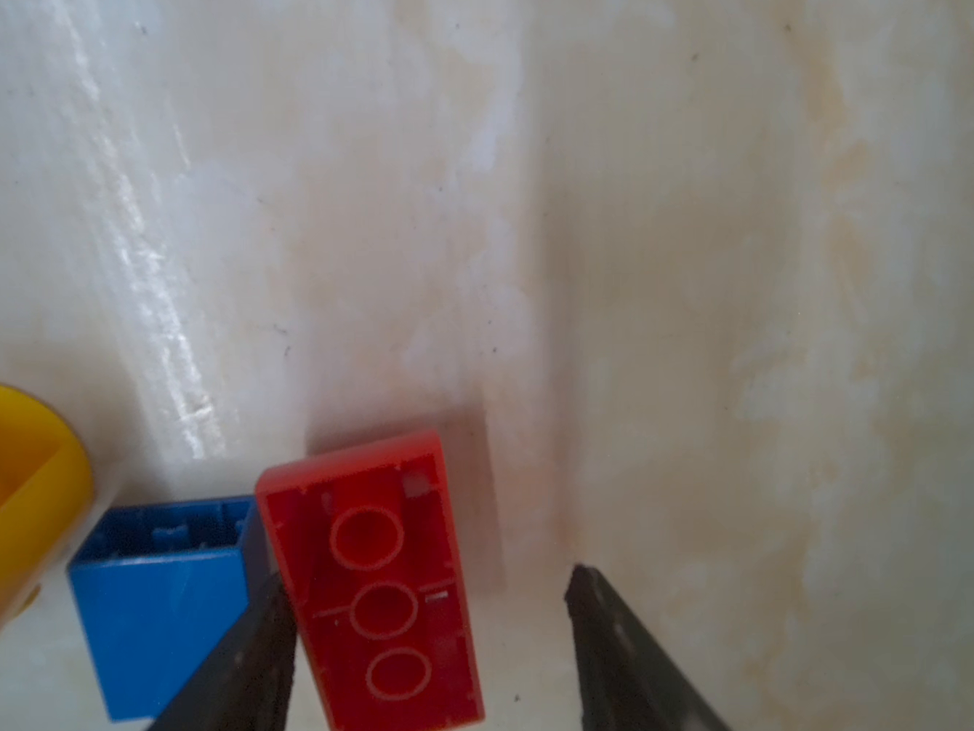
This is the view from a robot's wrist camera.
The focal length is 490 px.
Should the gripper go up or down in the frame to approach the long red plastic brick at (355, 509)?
Up.
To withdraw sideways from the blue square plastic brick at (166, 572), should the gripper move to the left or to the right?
Right.
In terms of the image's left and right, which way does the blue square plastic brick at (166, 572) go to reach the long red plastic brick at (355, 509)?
Right.
